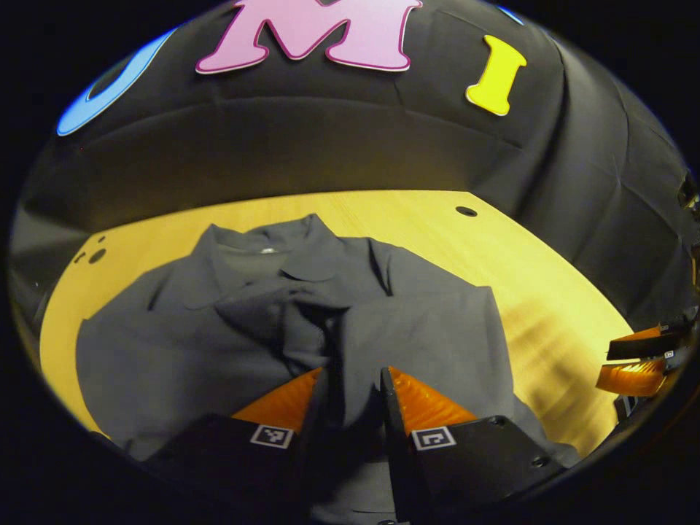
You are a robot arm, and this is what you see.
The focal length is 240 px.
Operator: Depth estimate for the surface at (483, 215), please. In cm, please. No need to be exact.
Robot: 50 cm
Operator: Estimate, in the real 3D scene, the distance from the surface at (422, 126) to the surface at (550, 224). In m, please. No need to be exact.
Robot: 0.52 m
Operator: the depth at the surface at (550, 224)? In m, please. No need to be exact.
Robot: 0.51 m
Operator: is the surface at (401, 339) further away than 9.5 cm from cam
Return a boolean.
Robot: true
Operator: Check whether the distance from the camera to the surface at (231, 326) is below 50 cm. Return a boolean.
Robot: true
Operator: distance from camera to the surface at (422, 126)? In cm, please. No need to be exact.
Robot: 38 cm
